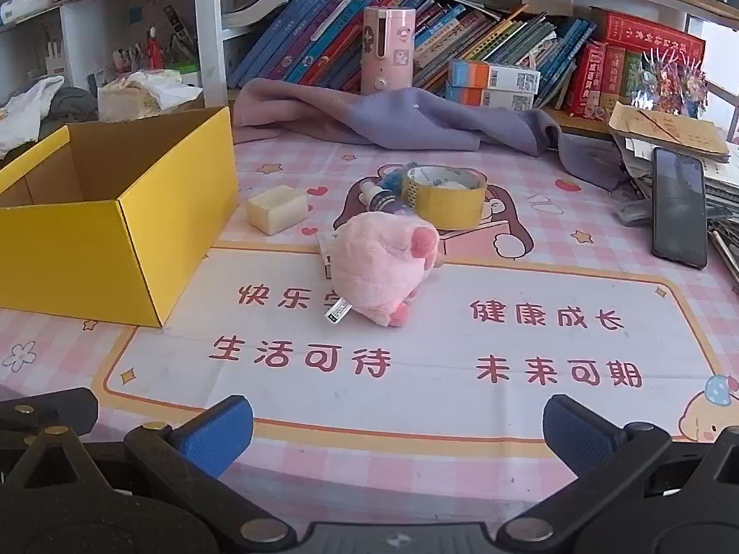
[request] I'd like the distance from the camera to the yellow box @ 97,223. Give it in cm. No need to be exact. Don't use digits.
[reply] twenty-seven centimetres
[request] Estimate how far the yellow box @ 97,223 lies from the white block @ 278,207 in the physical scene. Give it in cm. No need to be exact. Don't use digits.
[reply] twenty centimetres
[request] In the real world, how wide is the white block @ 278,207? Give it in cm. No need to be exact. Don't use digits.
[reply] seven centimetres
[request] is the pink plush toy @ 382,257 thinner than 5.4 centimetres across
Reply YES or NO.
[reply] NO
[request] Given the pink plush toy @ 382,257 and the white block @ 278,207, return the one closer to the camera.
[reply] the pink plush toy
